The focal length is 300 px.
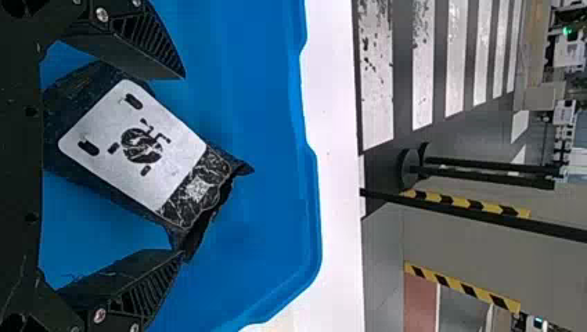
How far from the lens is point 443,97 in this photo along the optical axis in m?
2.78

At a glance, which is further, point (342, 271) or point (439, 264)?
point (439, 264)

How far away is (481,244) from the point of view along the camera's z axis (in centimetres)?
205.8

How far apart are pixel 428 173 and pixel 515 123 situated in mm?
4835

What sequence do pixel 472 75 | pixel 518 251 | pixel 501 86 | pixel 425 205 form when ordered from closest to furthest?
pixel 425 205
pixel 518 251
pixel 472 75
pixel 501 86

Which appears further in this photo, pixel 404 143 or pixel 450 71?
pixel 450 71

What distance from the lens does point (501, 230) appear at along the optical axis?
6.396ft

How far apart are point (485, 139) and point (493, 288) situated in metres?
2.69

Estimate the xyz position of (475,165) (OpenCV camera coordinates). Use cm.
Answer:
(135.8, 0.3, 222.6)

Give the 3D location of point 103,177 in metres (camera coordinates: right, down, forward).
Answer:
(-0.108, 0.007, 0.169)

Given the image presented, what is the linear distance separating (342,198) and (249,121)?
0.21 meters

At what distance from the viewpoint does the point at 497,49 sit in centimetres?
400.1

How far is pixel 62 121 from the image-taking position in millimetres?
160

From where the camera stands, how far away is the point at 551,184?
1754mm

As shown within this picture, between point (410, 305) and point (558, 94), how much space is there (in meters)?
5.45

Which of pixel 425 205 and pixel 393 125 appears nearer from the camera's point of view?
pixel 425 205

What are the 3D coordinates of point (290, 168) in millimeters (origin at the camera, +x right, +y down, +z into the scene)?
(-3, 3, 252)

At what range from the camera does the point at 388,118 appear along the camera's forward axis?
2.06 m

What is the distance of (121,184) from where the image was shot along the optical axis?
175 millimetres

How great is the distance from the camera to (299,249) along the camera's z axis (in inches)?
10.59

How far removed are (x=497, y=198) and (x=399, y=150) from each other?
74.1cm

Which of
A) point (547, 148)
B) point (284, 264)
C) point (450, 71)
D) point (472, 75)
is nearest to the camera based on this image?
point (284, 264)

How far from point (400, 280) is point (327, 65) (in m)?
2.59
